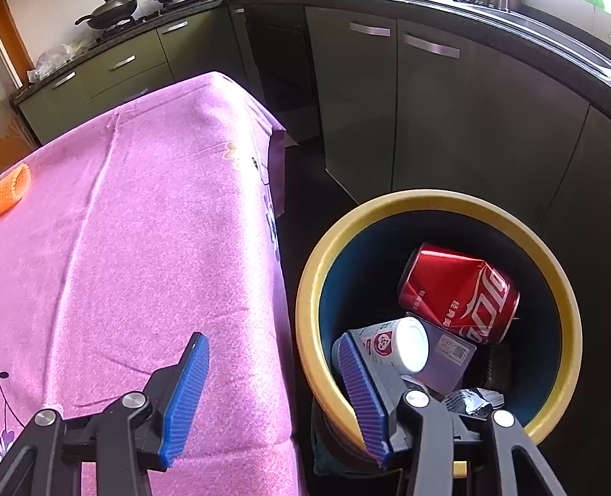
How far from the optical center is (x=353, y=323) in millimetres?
284

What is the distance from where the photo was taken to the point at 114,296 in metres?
0.171

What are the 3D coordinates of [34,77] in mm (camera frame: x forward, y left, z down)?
(1088, 1544, -1067)

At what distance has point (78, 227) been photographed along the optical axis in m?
0.224

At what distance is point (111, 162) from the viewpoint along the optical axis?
0.942 feet

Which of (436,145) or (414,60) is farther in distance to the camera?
(436,145)

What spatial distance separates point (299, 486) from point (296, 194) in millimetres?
1159

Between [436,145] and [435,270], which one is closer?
[435,270]

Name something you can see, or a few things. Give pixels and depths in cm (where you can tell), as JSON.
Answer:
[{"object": "dented red can", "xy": [457, 293], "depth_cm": 24.4}, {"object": "yellow-rimmed bin", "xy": [568, 306]}]

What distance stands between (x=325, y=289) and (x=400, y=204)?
0.100 metres

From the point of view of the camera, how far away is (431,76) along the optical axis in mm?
491

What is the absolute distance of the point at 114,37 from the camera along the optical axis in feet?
3.750

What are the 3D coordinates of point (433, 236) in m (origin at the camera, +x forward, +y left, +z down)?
(0.269, -0.117, -0.012)

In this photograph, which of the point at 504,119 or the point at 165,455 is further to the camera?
the point at 504,119

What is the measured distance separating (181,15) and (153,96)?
1.409 meters

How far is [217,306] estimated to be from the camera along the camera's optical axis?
0.160 m

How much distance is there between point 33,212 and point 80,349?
23.6cm

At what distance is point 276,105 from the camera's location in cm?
141.6
